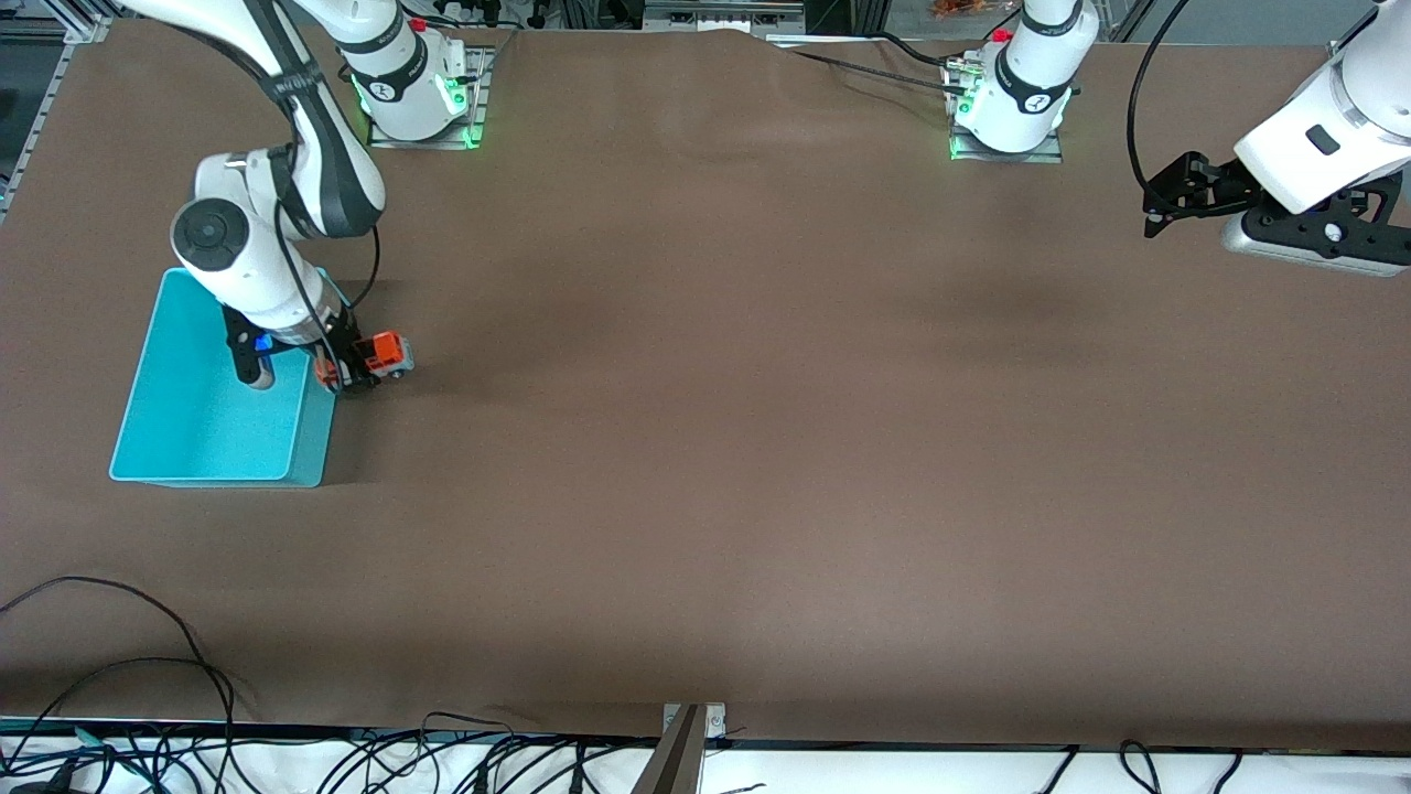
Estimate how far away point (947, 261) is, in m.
1.181
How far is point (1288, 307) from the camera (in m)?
1.162
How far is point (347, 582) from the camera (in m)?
1.018
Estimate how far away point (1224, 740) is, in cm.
95.5
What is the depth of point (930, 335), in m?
1.138
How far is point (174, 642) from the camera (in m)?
0.991
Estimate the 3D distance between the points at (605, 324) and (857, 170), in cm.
50.8
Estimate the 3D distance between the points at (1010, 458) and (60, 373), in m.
1.473
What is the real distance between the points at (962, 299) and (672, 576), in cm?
63.3
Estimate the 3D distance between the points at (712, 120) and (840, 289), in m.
0.381
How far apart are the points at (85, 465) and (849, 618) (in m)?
1.143
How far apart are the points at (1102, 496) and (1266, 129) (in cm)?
70.1
